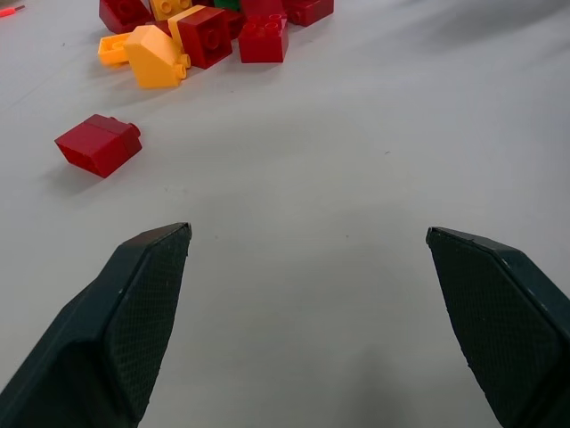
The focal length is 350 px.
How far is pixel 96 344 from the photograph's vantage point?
2.21 inches

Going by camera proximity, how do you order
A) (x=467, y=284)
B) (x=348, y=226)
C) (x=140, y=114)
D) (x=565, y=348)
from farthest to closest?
(x=140, y=114) → (x=348, y=226) → (x=467, y=284) → (x=565, y=348)

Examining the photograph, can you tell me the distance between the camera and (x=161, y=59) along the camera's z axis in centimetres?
24.5

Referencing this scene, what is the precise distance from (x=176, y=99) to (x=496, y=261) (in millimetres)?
237

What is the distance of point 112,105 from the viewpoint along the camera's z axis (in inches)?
10.20

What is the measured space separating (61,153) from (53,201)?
46mm

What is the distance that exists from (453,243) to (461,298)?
0.014 meters

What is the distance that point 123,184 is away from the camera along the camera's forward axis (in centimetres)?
19.7

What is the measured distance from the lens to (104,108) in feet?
0.845

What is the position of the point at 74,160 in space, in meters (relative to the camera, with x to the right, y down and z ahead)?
(-0.125, -0.032, 0.207)

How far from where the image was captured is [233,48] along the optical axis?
0.291 metres

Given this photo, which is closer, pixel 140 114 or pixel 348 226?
pixel 348 226

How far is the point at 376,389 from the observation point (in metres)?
0.104

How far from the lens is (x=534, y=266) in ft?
0.230

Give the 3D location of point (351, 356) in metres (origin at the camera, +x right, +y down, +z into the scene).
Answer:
(0.021, 0.045, 0.112)

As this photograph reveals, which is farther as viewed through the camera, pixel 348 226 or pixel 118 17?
pixel 118 17

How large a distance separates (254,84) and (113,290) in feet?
0.732
